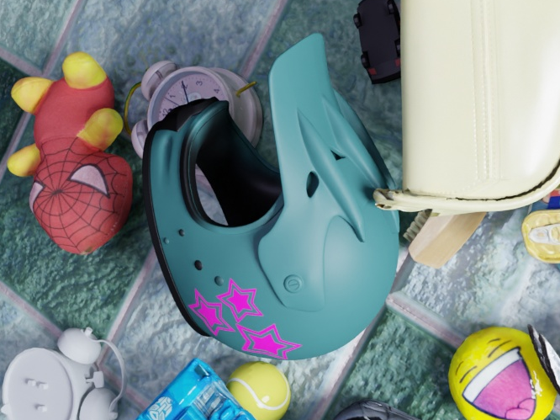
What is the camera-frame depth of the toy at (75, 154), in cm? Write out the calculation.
Edges: (36, 76), (91, 253)
Real size across the view ≈ 20.5 cm
Size in pixels = √((91 - 36)² + (253 - 76)²) = 185 px
Focal length ≈ 770 px
Distance from the camera = focal length · real size / size in pixels = 770 · 20.5 / 185 = 85.3 cm
